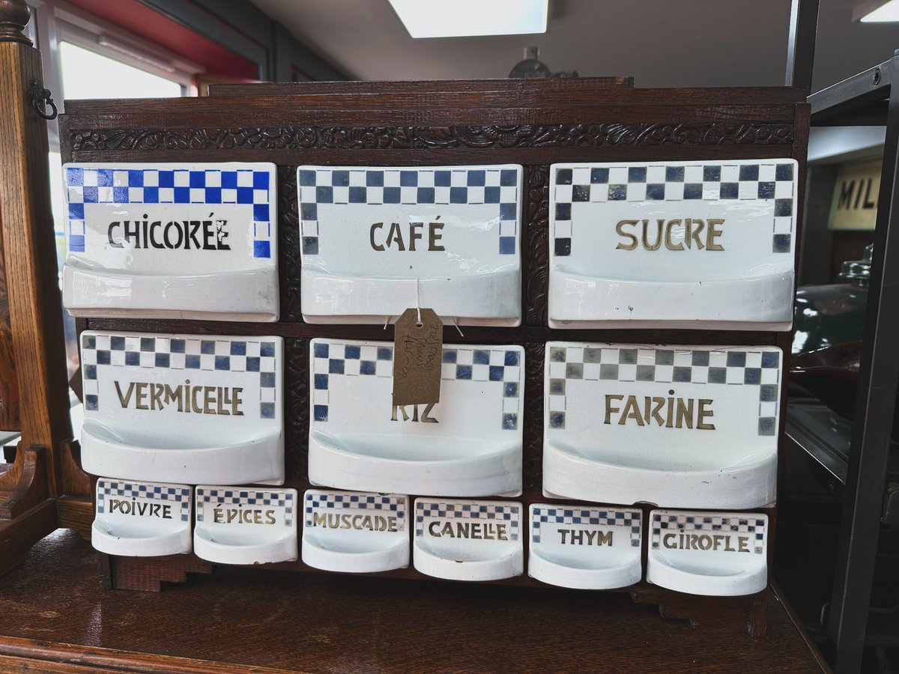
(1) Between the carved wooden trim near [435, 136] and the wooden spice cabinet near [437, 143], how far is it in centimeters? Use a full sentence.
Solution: The Euclidean distance from the wooden spice cabinet near [437, 143] to the carved wooden trim near [435, 136] measures 0.5 cm.
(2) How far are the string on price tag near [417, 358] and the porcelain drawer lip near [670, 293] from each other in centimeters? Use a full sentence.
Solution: The actual distance between the string on price tag near [417, 358] and the porcelain drawer lip near [670, 293] is close to 19.0 cm.
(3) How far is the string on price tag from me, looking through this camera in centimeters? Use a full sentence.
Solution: In this image, the depth of the string on price tag is roughly 56.2 cm.
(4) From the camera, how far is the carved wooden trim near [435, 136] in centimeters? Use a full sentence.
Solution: The distance from the camera to the carved wooden trim near [435, 136] is 57.1 cm.
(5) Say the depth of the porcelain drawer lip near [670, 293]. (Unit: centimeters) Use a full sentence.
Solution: The distance from the camera to the porcelain drawer lip near [670, 293] is 52.7 cm.
